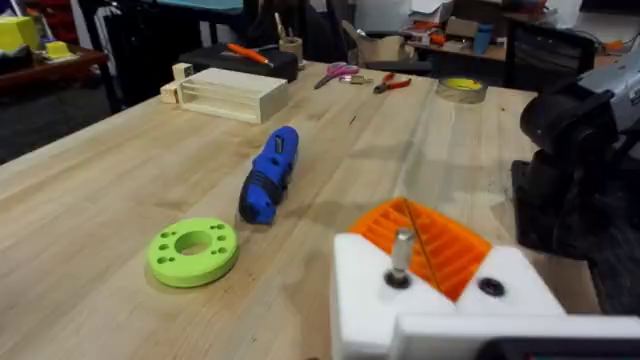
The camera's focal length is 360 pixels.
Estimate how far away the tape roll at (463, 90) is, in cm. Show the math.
Actual size ≈ 9.8 cm
Edges: (438, 87), (485, 93)
Apparent size = √((485 - 438)² + (93 - 87)²) = 47 px
Depth = focal length · actual size / apparent size = 360 · 9.8 / 47 = 75.1 cm
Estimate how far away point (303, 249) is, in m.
0.40
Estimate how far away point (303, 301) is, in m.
0.34
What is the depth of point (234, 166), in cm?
54.6
